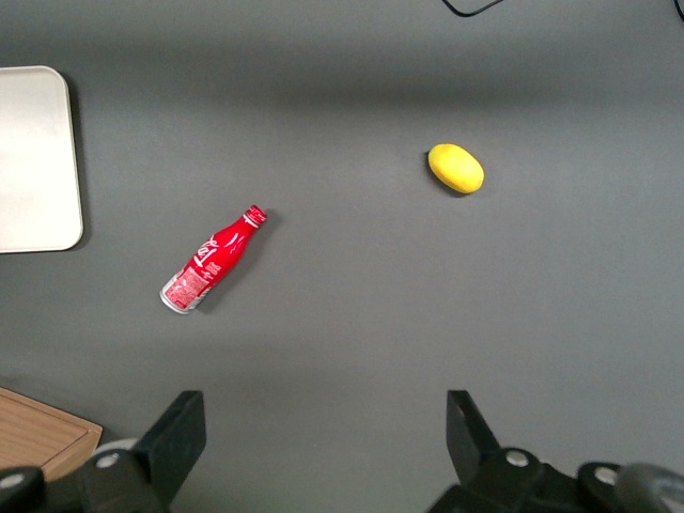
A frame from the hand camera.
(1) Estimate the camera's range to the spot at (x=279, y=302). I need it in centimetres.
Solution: 59.8cm
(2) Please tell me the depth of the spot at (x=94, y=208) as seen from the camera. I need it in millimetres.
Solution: 578mm
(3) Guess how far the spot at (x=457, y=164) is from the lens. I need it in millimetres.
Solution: 534mm
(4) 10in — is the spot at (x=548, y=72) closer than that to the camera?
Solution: no
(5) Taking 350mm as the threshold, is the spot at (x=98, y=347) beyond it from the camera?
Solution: yes
